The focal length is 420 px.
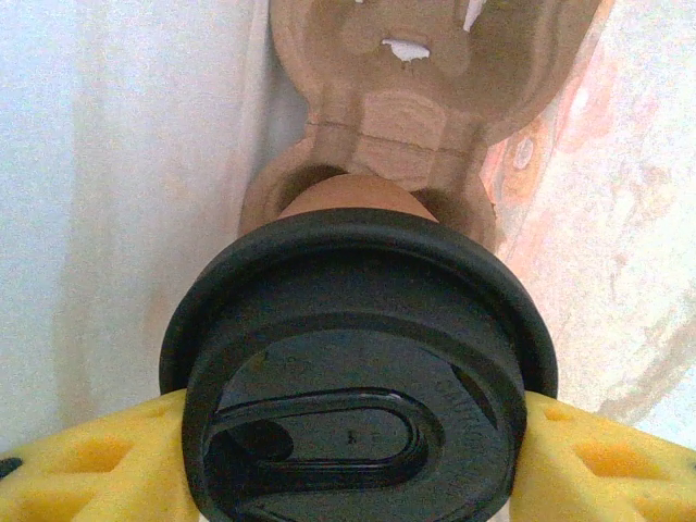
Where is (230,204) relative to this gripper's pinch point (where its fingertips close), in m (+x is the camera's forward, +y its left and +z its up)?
(0.114, 0.059, 0.061)

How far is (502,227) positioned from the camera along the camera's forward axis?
0.207 metres

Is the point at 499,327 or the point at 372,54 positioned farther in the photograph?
the point at 372,54

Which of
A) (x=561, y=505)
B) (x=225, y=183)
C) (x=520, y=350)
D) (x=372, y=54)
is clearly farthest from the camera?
(x=225, y=183)

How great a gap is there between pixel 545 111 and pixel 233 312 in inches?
6.55

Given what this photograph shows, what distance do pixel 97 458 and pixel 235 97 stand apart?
0.501ft

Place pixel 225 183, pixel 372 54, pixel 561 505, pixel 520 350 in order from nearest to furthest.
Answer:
1. pixel 561 505
2. pixel 520 350
3. pixel 372 54
4. pixel 225 183

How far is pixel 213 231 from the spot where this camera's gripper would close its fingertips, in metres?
0.147

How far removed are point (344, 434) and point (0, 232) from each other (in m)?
0.190

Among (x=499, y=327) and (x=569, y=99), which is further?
(x=569, y=99)

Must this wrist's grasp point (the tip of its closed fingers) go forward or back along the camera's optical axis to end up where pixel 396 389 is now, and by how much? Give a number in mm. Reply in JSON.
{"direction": "back", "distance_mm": 20}

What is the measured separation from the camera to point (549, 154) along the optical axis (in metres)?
0.191

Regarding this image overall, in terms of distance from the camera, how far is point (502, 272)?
0.080 metres

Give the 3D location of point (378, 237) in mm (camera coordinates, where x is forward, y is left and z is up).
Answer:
(75, -5, 4)

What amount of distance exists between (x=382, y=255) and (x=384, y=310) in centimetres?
1.4

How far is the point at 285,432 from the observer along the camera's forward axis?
8.1 cm

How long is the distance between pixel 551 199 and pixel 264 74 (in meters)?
0.143

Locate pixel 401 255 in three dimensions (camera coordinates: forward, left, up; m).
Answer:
(0.078, -0.010, 0.001)

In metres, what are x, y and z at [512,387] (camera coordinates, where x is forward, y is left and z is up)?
(0.072, -0.028, -0.022)

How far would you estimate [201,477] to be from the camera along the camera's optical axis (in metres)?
0.079

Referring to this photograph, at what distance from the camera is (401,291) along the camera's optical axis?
71 mm

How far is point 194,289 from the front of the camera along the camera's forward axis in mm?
82

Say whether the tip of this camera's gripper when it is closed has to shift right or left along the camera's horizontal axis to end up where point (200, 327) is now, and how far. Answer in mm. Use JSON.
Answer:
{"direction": "left", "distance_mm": 31}

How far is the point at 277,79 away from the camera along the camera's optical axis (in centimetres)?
18.1

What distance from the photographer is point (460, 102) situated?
0.572 feet
